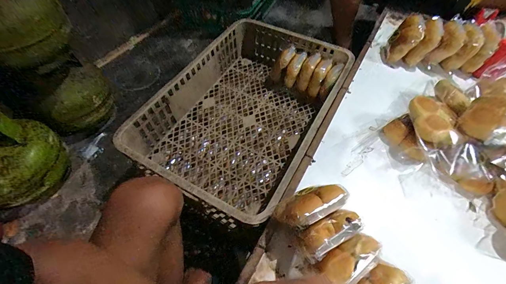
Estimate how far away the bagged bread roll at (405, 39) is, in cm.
69.1
